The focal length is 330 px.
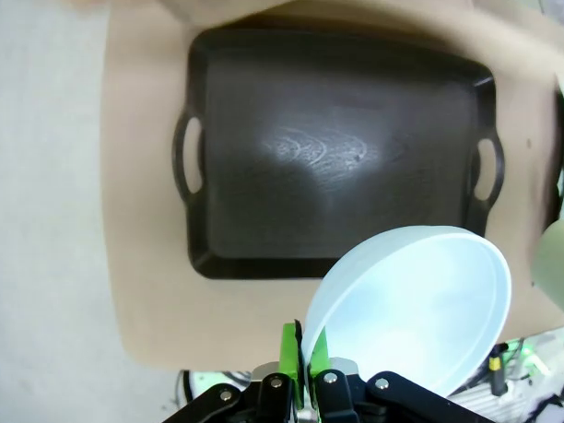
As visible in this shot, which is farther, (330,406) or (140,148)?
(140,148)

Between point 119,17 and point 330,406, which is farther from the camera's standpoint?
point 119,17

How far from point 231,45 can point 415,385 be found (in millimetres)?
367

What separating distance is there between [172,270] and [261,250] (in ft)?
0.368

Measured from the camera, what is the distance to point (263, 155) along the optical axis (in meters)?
0.383

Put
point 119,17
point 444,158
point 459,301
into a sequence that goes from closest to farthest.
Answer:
point 459,301, point 119,17, point 444,158

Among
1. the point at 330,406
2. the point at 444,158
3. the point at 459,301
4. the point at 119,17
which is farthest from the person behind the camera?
the point at 444,158

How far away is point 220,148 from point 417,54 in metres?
0.289

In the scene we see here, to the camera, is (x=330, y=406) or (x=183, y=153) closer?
(x=330, y=406)

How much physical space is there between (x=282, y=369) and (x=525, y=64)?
0.637 metres

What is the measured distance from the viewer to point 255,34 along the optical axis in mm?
346

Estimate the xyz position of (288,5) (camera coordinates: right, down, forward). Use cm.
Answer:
(0.9, -24.7, 35.0)

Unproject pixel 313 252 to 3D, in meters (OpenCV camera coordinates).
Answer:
(0.040, 0.051, 0.421)

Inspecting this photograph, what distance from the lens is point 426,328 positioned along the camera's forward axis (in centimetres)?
16.2

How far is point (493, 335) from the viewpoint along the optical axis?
0.149 metres

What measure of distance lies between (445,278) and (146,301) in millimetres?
359

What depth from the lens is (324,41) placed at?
362mm

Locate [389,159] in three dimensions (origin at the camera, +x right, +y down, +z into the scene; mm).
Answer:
(139, -67, 416)

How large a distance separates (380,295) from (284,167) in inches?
10.15

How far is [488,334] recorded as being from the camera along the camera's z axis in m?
0.151

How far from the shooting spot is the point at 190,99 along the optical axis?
1.159ft

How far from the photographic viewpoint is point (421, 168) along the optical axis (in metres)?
0.430

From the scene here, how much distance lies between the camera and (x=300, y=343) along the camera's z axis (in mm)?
124
